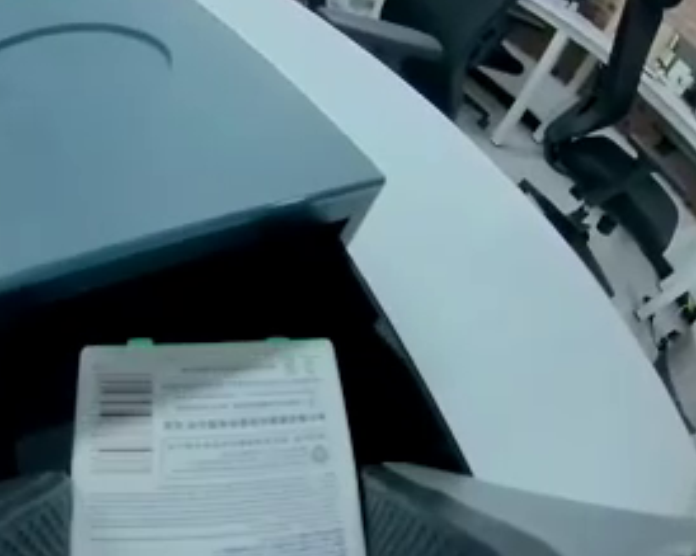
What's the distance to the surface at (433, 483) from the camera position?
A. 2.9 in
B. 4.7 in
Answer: A. 2.9 in
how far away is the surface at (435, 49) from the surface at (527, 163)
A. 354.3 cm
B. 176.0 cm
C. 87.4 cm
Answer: B. 176.0 cm
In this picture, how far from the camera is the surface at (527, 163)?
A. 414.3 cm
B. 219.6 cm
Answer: B. 219.6 cm
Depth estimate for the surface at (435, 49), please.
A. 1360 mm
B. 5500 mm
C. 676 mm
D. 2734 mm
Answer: C. 676 mm
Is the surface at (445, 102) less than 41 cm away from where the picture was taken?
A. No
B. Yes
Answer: A. No
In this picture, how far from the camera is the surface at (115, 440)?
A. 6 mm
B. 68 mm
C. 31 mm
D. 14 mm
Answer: B. 68 mm
